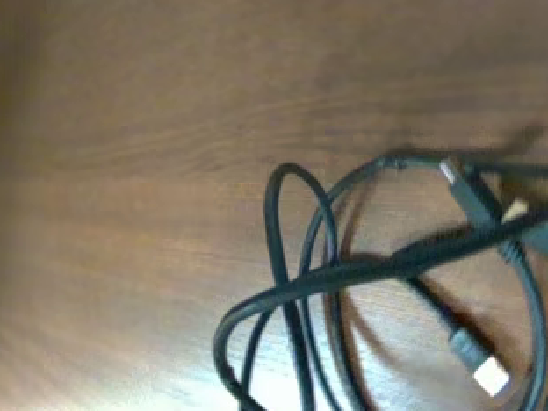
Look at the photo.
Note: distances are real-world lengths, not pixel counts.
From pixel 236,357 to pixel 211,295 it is 2 inches.
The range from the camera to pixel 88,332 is 23 inches.
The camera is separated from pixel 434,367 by 11 inches.
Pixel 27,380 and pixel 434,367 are 24 inches apart.
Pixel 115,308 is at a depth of 21 inches.
